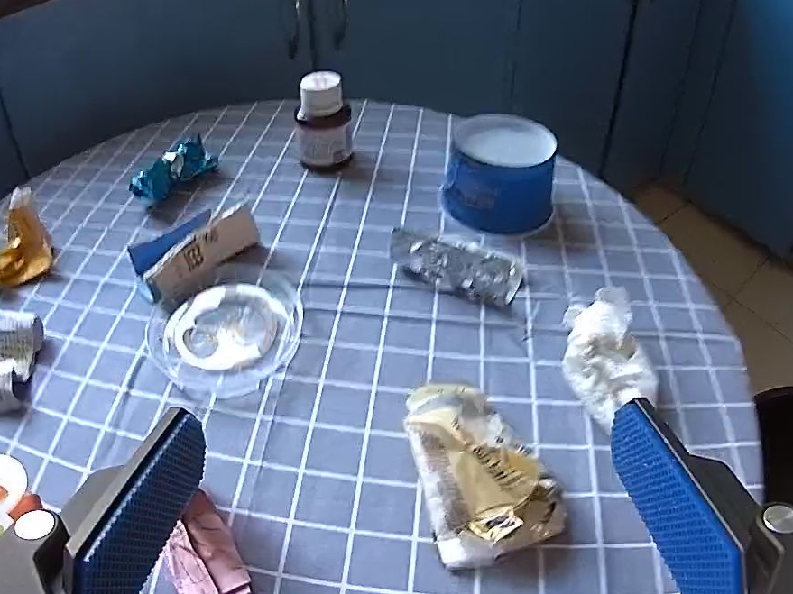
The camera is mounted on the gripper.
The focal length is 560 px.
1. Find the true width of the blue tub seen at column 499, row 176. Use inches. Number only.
2.8
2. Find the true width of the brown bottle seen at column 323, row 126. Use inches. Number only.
1.7
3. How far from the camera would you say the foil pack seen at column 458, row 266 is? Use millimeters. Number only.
312
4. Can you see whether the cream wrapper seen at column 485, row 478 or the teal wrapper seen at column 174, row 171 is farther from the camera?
teal wrapper
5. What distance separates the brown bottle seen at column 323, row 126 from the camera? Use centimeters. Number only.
40.0
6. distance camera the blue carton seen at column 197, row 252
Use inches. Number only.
12.7
